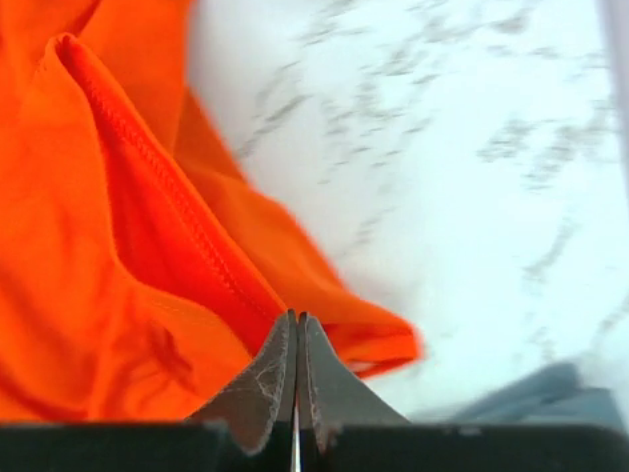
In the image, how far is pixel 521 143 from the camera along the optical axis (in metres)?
0.40

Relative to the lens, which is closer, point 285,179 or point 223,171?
point 223,171

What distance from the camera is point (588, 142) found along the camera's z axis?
418 millimetres

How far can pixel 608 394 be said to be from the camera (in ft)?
1.28

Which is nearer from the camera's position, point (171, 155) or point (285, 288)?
point (171, 155)

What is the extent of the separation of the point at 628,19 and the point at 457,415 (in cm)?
32.5

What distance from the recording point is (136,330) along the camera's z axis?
298mm

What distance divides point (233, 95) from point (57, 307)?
0.16 m

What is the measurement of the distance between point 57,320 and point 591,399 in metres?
0.38

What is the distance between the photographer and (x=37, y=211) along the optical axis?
28.0 centimetres

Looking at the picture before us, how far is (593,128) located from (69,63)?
0.38 metres

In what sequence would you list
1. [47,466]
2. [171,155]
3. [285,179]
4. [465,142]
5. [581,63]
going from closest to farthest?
1. [47,466]
2. [171,155]
3. [285,179]
4. [465,142]
5. [581,63]

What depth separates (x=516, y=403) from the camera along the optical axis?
40.3 cm

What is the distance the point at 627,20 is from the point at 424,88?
0.567ft

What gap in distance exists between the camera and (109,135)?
262mm

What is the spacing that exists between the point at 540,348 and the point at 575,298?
0.05m

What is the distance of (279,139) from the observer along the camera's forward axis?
0.33 meters

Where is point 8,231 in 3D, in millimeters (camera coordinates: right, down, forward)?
(-165, -3, 276)

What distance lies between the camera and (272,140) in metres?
0.33

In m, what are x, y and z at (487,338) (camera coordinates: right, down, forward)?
(0.134, 0.080, 0.405)

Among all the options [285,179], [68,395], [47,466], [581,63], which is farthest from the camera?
[581,63]

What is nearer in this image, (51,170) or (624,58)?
(51,170)

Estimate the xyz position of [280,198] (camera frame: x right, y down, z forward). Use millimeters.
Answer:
(-22, -24, 334)
